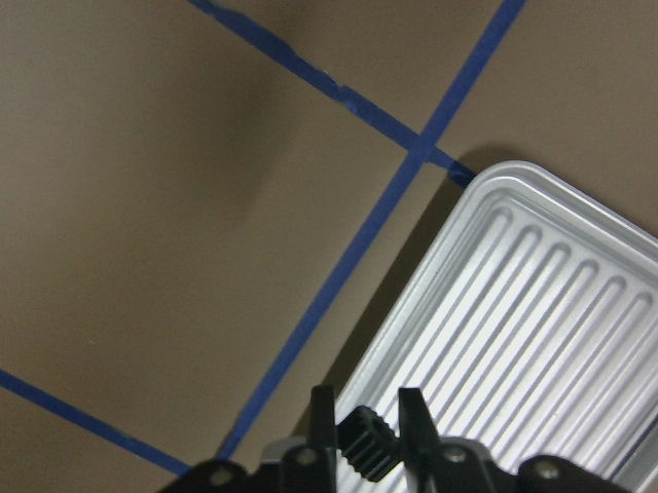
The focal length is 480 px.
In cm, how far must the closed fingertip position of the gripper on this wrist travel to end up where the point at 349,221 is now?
12.2

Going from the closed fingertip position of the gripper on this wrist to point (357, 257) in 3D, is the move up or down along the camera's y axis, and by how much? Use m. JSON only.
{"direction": "up", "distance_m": 0.052}

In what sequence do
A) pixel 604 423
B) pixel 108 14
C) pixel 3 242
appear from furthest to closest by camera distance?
pixel 604 423 > pixel 3 242 > pixel 108 14

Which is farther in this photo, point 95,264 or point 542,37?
point 95,264

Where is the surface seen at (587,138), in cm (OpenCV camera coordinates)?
(13.5, -5.7, 25.1)

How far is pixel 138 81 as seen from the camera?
24.0 centimetres

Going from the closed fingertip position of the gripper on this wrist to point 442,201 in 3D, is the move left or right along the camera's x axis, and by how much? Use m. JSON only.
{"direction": "right", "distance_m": 0.048}

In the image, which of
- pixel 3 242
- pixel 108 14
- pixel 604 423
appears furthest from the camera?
pixel 604 423

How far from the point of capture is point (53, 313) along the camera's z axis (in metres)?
0.269

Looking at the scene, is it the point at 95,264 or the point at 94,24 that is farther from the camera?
the point at 95,264

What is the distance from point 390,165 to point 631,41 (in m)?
0.136

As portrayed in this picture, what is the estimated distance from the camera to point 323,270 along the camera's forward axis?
266 mm

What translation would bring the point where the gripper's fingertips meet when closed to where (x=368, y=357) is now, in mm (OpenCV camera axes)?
(10, 6, 112)

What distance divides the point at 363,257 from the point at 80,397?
18.7 cm

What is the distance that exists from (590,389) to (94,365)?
0.962ft

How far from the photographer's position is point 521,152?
252 millimetres

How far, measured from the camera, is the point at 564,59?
241mm

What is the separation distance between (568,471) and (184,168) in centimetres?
21.5

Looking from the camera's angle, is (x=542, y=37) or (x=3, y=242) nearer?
(x=542, y=37)

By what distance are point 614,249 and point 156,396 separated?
27.5 centimetres

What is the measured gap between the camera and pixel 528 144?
0.825 ft

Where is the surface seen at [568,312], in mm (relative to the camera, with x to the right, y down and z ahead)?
(135, 38, 273)

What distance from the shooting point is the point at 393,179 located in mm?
255

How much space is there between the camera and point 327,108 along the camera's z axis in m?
0.245

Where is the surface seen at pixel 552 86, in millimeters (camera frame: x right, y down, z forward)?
(113, -82, 244)

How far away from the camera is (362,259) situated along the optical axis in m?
0.265

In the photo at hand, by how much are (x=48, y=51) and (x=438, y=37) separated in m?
0.194
